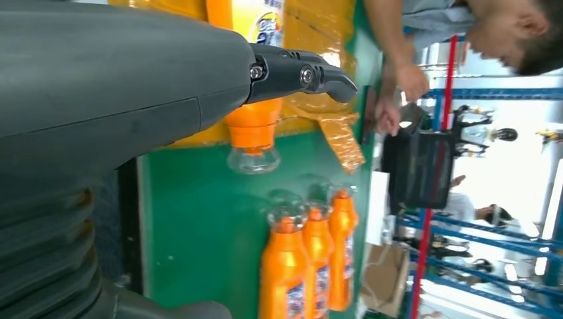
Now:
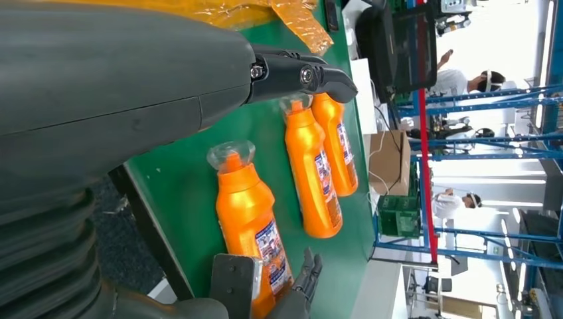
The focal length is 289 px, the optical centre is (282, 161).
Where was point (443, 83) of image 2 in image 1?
[452, 204]
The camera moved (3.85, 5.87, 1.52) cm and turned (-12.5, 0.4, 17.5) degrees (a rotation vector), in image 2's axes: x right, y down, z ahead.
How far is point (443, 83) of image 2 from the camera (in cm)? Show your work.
Same point in image 1: (452, 204)
Lens distortion: small
With the camera's turn undone = (452, 204) rotated by (12.5, -0.4, -17.5) degrees = (447, 88)
Disparity in y = 88 - 83 = 5 px, too small to triangulate
Estimated depth ≈ 272.9 cm
